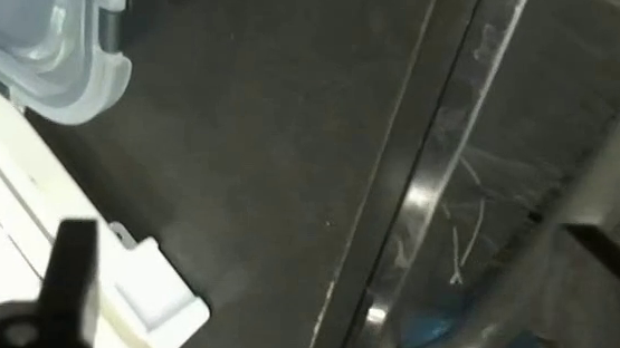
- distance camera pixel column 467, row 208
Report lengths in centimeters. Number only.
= 37.6
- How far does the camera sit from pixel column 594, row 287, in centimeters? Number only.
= 15.3
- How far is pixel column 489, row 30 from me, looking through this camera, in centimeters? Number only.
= 29.3
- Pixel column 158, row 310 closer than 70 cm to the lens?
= yes
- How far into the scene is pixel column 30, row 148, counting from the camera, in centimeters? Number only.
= 39.2
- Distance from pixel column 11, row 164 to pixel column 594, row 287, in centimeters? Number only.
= 30.5
